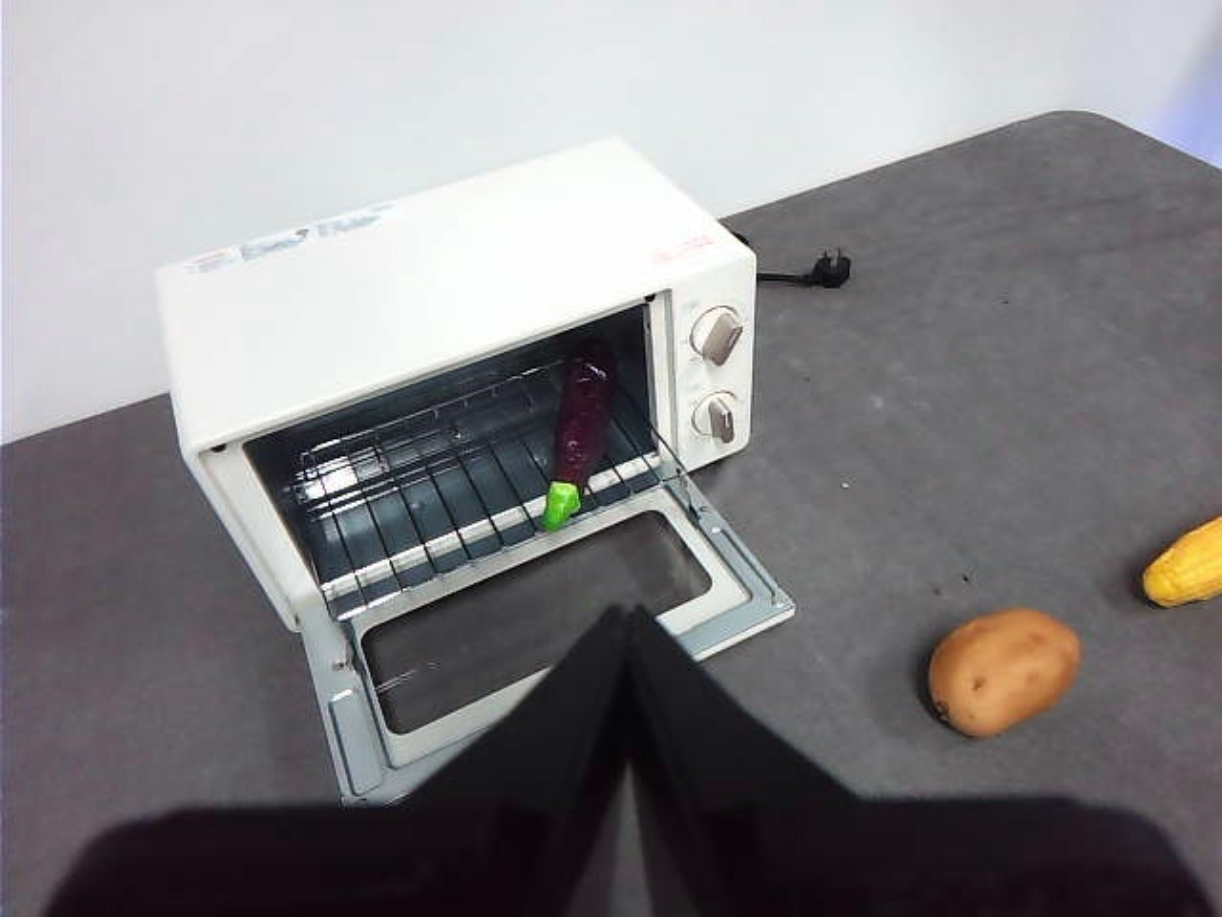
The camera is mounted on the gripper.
Which side of the image should the potato move toward to become horizontally centred? left
From the camera's view, to reach the green cap @ column 562, row 495, which way must the potato travel horizontally? left
Would the gripper, opening to 6.1 cm, be wide enough for the eggplant? Return a boolean. true
To reach the potato, does the eggplant need to go left or right, judging by the image? right
in the photo, does the green cap @ column 562, row 495 have to go down or up to get to the potato? down
